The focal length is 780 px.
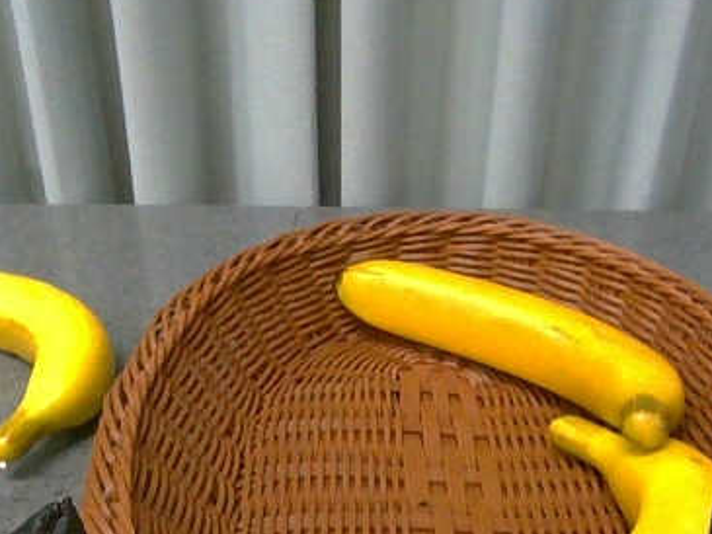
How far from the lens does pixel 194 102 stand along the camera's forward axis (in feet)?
2.051

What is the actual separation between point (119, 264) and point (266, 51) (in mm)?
196

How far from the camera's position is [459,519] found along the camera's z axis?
0.298m

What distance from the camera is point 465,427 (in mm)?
352

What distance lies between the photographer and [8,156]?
653 millimetres

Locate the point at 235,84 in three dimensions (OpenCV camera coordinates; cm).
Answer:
(-9.6, -14.3, 62.3)

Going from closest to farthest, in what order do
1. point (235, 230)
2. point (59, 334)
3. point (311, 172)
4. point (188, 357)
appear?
point (188, 357) → point (59, 334) → point (235, 230) → point (311, 172)

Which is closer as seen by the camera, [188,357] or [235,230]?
[188,357]

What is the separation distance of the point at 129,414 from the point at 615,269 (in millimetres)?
246

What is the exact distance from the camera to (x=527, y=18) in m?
0.582

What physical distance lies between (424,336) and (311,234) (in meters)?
0.083

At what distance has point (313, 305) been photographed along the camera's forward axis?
41.5 cm

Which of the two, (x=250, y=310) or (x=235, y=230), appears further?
(x=235, y=230)

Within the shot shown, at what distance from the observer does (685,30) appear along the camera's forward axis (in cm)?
57.9

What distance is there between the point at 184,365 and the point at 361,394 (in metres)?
0.093

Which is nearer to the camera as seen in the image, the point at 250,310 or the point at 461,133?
the point at 250,310

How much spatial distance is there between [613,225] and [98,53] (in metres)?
0.426

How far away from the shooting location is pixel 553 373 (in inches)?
13.96

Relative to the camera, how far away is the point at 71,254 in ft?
1.799

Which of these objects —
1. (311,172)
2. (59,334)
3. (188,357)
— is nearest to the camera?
(188,357)

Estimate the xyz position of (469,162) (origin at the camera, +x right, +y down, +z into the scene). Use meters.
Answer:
(0.091, -0.084, 0.650)

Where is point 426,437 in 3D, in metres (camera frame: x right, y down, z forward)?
(0.031, 0.077, 0.345)

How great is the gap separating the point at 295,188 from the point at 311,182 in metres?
0.014
